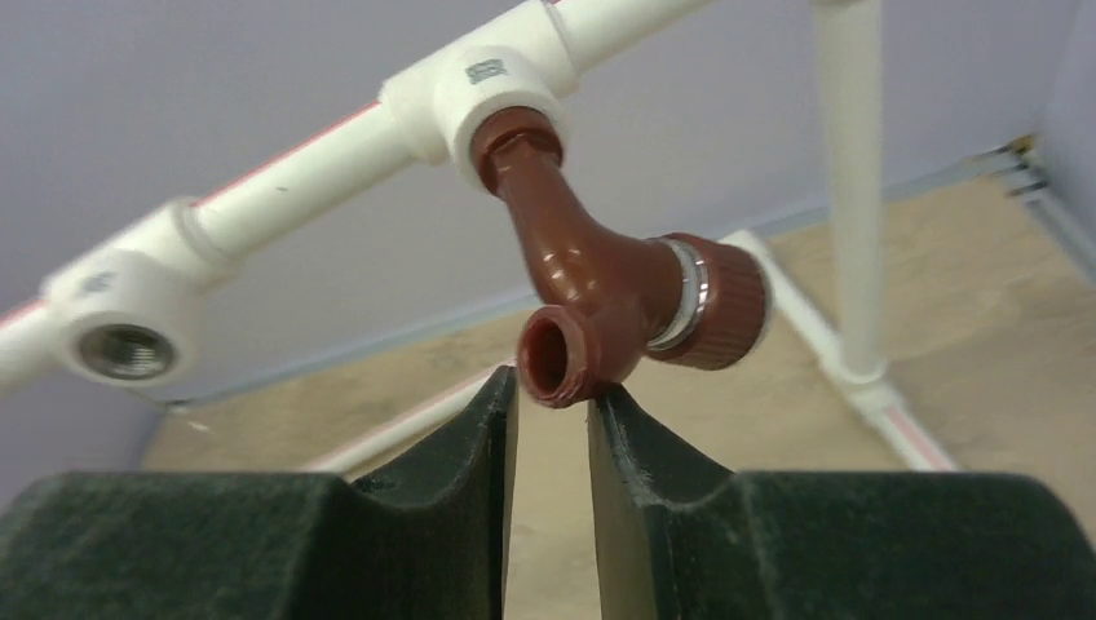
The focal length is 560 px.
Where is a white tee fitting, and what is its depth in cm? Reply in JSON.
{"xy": [123, 296], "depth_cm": 18.0}
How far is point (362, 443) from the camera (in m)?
0.63
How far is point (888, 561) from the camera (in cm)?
3.2
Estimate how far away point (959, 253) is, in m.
0.50
